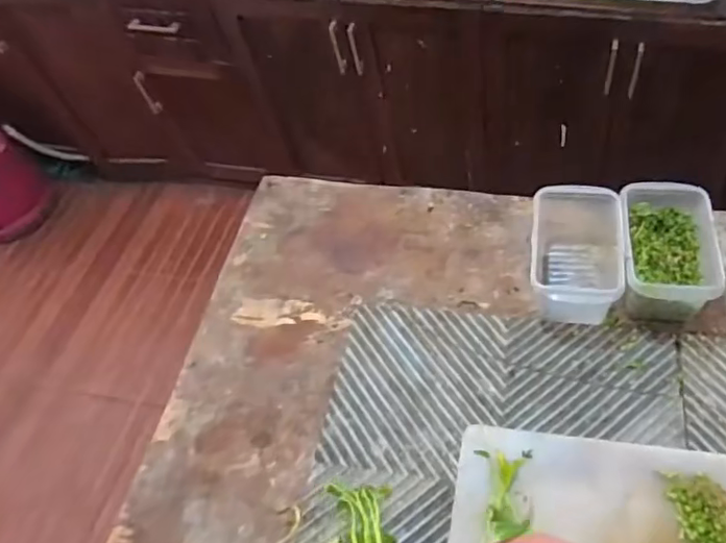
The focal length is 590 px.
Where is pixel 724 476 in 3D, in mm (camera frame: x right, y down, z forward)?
(371, 211, 568)

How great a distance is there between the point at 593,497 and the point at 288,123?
62.68 inches

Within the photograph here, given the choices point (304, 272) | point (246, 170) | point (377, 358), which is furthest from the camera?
point (246, 170)

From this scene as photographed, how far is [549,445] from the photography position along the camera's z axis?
62.4 centimetres

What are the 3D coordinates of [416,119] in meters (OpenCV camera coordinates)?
(0.158, -0.434, 1.648)

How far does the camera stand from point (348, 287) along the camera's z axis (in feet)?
2.615

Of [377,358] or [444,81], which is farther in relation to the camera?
[444,81]

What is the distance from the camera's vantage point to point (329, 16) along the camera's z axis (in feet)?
4.622

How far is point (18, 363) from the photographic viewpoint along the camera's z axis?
194.2cm

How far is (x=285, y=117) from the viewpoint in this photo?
6.307 feet

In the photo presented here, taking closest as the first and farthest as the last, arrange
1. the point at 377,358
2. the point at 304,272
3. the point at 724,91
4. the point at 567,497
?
1. the point at 567,497
2. the point at 377,358
3. the point at 304,272
4. the point at 724,91

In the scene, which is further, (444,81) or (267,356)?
(444,81)

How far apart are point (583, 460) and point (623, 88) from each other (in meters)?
0.991

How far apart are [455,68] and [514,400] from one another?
3.423 feet

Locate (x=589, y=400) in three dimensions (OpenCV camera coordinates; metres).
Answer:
(0.256, 0.145, 0.643)

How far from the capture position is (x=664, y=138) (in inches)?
52.53

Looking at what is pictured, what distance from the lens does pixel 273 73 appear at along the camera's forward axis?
1.797 m

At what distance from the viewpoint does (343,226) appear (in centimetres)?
85.4

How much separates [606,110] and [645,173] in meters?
0.206

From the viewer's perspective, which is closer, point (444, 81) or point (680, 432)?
point (680, 432)

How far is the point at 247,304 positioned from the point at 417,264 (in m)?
0.228

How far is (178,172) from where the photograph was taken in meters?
2.180

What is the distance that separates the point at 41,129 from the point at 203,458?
186.6 centimetres
